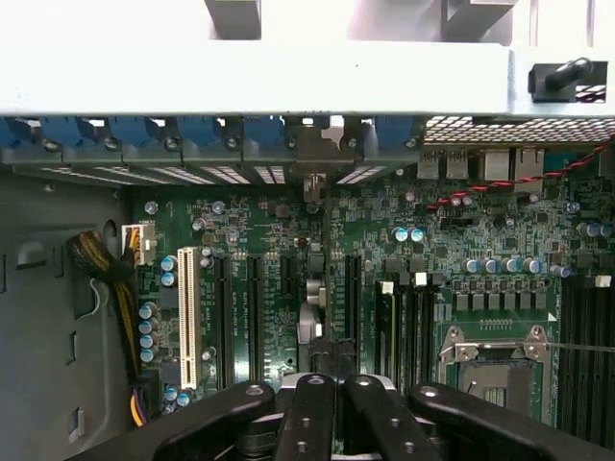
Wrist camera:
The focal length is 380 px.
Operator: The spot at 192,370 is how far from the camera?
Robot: Looks like 22.6 centimeters.
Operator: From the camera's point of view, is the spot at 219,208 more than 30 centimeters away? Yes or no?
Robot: No
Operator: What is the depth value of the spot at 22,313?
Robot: Its depth is about 14.7 centimeters.
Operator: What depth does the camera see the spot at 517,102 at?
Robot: The depth is 9.1 centimeters.
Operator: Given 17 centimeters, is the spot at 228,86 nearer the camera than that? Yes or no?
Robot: Yes
